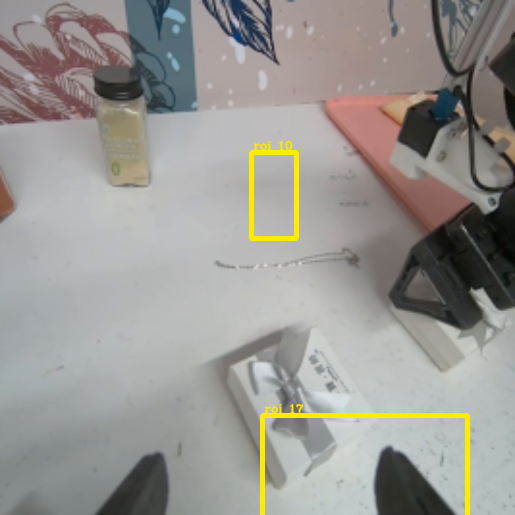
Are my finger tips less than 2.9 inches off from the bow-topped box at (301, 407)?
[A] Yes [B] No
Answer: B
